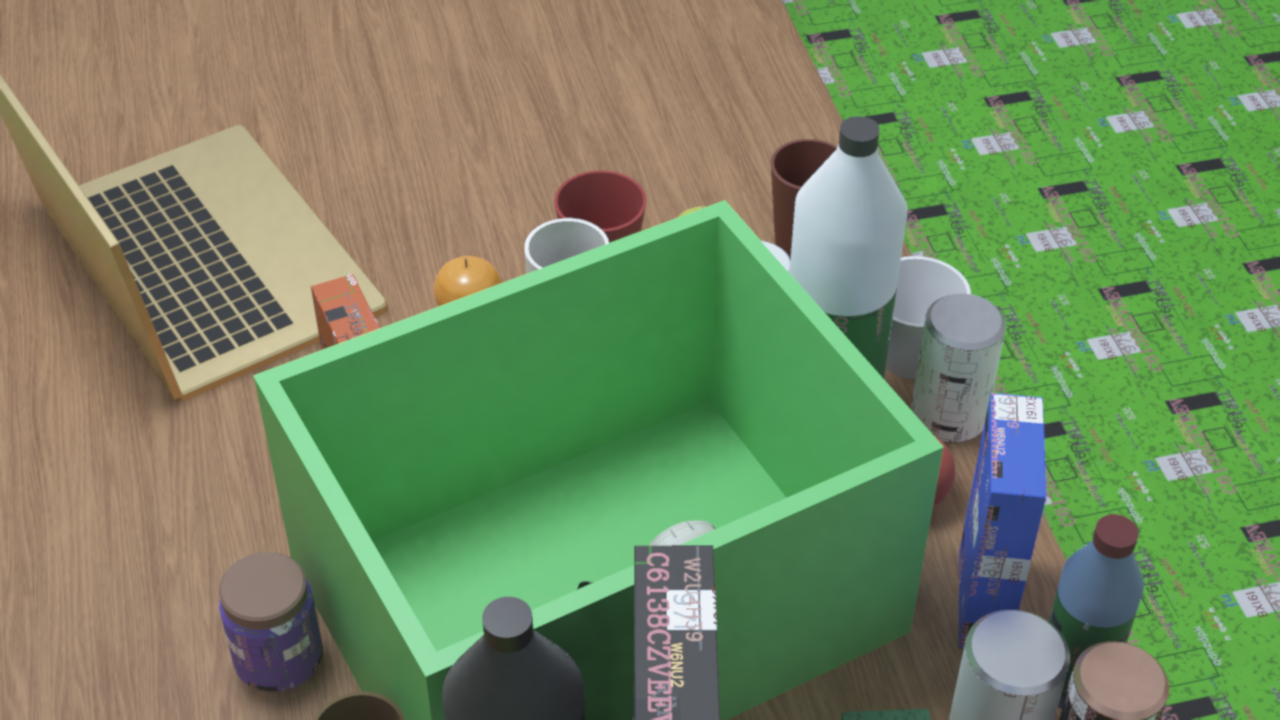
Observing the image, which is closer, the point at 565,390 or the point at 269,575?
the point at 269,575

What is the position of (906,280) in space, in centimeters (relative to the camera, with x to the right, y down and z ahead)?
(23.7, -7.1, 170.2)

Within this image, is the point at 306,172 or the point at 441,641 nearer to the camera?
the point at 441,641

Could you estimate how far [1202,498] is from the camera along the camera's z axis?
2484 mm

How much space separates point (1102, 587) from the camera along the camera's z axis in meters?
1.355

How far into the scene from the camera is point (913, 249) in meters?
2.813

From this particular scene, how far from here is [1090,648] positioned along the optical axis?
1349 mm

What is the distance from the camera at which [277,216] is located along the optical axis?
5.986 feet

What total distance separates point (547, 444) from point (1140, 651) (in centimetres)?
51.5

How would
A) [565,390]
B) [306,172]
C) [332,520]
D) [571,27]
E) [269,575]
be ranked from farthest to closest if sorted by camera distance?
[571,27] → [306,172] → [565,390] → [269,575] → [332,520]

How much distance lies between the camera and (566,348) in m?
1.527

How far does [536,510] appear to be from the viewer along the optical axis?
1.586 m

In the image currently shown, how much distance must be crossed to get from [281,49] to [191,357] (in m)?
0.466

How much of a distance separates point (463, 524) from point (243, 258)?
38.2 centimetres

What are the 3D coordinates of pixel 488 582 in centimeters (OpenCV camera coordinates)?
(-12.2, 17.8, 153.4)

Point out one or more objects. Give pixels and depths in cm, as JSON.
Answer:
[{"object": "laptop", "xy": [195, 251], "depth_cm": 178.8}, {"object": "jar", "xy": [270, 621], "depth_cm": 140.0}]

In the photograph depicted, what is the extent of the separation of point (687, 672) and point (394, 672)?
0.250 m

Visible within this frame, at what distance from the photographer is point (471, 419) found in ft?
5.004
